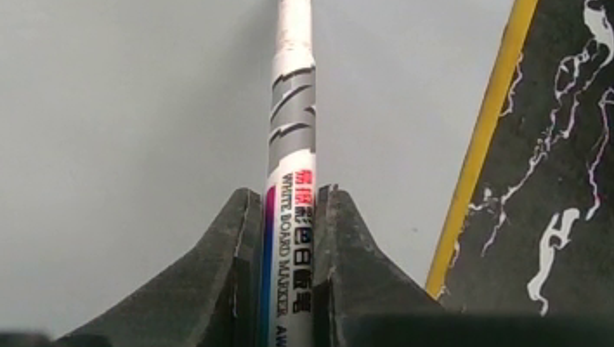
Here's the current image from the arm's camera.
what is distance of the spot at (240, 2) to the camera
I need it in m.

0.191

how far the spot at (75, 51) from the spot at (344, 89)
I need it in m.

0.073

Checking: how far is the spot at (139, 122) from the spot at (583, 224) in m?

0.256

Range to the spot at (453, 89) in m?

0.215

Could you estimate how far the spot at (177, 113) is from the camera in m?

0.214

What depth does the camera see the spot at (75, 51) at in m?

0.198

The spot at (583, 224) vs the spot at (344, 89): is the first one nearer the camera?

No.

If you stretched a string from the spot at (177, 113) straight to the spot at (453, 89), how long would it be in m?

0.079

